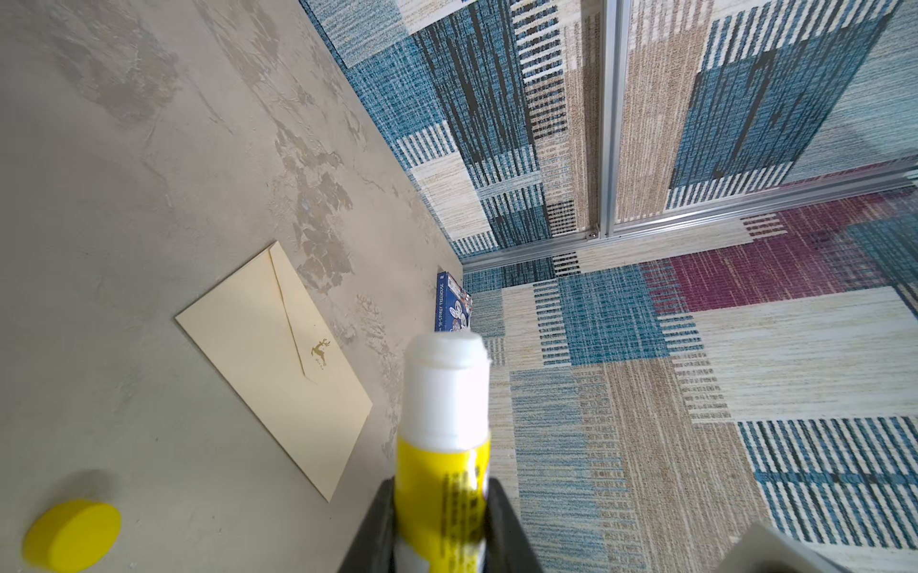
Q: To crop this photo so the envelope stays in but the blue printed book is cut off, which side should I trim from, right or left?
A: right
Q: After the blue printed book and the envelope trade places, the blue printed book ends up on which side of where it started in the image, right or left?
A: left
